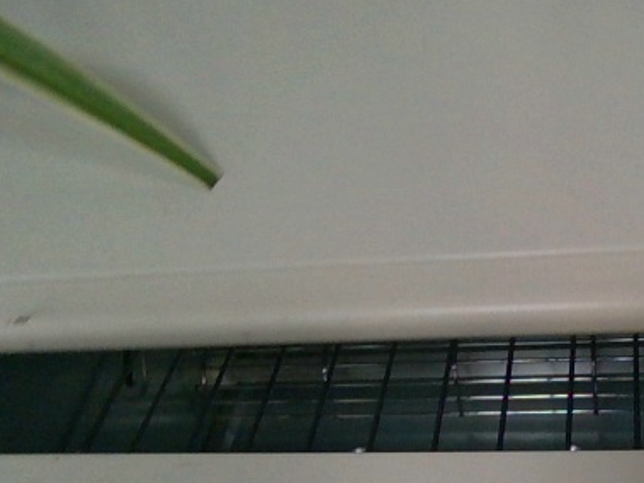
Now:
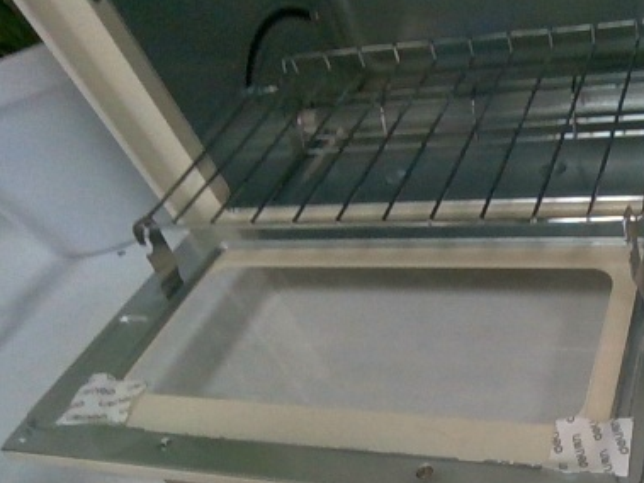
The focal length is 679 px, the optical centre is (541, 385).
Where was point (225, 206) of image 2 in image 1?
out of view
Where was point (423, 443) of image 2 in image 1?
out of view
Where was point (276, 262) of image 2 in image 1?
out of view
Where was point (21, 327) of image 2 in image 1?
out of view
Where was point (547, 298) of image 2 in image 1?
out of view
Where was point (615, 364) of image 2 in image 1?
out of view
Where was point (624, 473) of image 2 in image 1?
out of view
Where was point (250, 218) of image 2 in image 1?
out of view
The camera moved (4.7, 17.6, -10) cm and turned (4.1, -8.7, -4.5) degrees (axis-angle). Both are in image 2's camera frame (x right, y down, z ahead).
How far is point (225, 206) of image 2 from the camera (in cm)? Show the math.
In image 1: out of view, so can't triangulate
Depth by eye ≈ 36.0 cm
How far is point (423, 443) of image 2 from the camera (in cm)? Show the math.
In image 1: out of view, so can't triangulate
Depth by eye ≈ 24.7 cm
